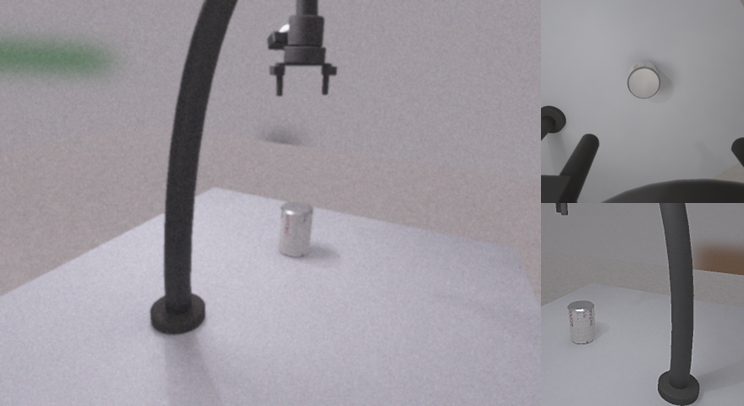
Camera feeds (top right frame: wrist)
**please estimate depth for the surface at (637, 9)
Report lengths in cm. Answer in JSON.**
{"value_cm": 38.0}

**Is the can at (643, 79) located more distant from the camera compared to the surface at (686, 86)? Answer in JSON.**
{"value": false}

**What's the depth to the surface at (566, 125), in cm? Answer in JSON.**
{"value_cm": 50.4}

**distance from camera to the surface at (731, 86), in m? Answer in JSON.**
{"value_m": 0.465}

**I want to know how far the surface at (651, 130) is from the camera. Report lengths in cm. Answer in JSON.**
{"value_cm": 52.0}

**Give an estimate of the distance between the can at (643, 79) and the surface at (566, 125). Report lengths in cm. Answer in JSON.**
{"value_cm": 32.7}

